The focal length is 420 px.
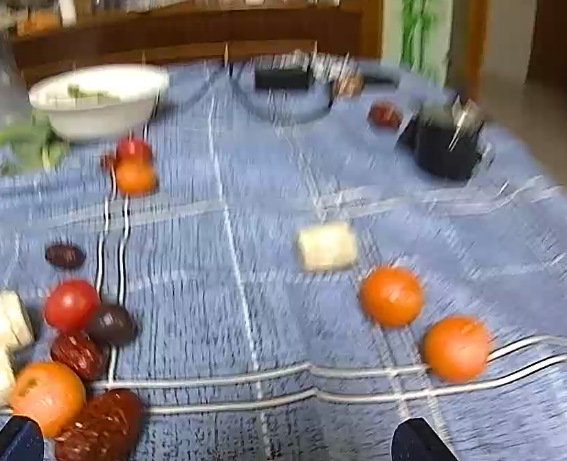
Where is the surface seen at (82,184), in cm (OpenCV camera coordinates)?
(-17.0, -4.4, 33.3)

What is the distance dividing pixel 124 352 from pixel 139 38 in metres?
0.894

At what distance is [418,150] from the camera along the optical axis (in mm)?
357

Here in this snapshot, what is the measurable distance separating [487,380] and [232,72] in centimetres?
54.0

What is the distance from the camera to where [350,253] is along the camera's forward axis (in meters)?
0.245

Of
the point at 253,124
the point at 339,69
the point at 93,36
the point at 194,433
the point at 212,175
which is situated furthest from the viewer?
the point at 93,36

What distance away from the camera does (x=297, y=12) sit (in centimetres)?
85.4

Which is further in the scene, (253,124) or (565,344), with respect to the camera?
(253,124)

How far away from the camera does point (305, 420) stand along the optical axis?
170 mm

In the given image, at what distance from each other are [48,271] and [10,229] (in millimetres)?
76

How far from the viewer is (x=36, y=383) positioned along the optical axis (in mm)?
147

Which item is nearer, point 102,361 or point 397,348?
point 102,361

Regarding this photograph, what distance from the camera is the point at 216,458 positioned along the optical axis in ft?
0.504

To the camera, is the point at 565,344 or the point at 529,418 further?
the point at 565,344

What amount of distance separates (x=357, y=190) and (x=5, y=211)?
11.45 inches

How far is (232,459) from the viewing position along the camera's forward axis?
0.154 metres

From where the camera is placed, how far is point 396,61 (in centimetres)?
104.0

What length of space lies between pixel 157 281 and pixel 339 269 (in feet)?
0.356

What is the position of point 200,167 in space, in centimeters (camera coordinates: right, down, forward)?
(-6.9, -5.5, 35.3)

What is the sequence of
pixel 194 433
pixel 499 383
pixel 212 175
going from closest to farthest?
pixel 194 433
pixel 499 383
pixel 212 175

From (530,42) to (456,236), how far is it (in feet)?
14.642

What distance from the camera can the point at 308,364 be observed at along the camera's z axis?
0.194 metres

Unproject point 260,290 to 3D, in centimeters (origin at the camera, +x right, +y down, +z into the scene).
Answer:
(-1.3, 3.4, 23.5)
